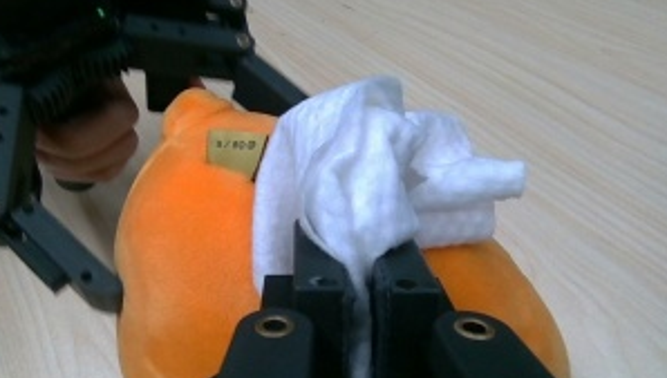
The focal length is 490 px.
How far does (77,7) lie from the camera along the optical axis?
0.552 feet

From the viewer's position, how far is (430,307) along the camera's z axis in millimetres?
75

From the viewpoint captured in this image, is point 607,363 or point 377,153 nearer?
point 377,153

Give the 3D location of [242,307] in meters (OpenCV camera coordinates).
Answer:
(-0.019, 0.025, 0.100)

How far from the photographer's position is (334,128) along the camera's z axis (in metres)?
0.100

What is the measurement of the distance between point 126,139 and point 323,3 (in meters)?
0.240

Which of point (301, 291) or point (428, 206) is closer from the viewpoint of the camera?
point (301, 291)

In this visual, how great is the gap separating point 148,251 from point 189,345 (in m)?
0.023

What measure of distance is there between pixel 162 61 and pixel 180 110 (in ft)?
0.115

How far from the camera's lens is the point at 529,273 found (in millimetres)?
222

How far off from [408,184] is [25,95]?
0.133 meters

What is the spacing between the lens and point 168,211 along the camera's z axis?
0.379 ft

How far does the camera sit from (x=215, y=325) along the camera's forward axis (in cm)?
10.1

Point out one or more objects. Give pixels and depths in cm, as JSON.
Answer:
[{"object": "white wipe", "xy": [361, 168], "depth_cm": 9.3}]

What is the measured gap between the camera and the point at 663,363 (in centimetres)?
19.3

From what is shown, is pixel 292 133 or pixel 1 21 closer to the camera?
pixel 292 133

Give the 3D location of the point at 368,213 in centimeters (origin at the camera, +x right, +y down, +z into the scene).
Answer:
(0.6, 0.5, 8.9)

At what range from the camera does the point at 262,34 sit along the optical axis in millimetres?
377
